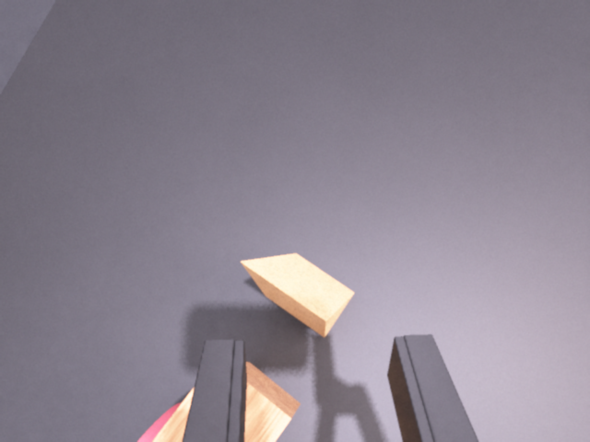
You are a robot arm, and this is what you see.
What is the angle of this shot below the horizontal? approx. 73°
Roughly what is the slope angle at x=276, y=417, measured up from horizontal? approx. 0°
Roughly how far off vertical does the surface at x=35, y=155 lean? approx. 90°
